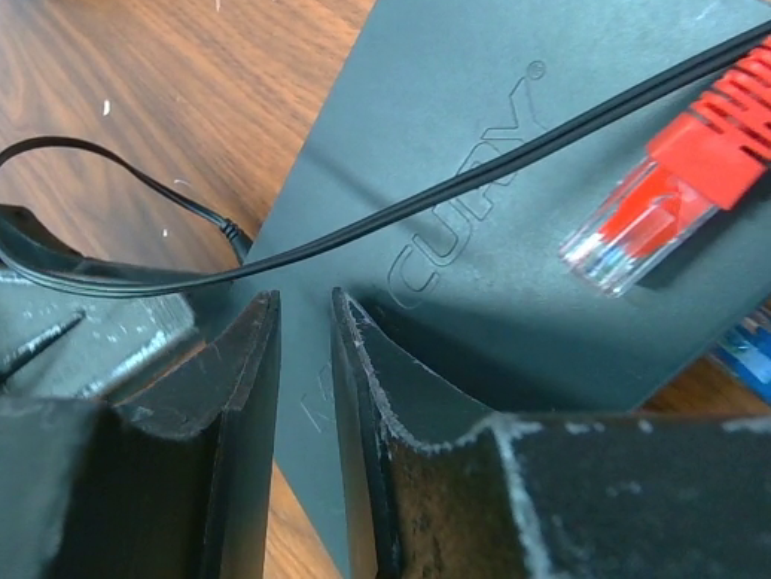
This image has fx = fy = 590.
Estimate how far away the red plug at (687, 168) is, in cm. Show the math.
True span ≈ 1.4 cm
Edge pixels: (658, 136), (724, 209)
Span in the image = √((724 - 658)² + (209 - 136)²) = 98 px
Distance from the camera = focal length · true span / span in the image = 590 · 1.4 / 98 = 8.4 cm
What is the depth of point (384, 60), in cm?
13.8
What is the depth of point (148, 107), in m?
0.277
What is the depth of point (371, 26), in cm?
14.1
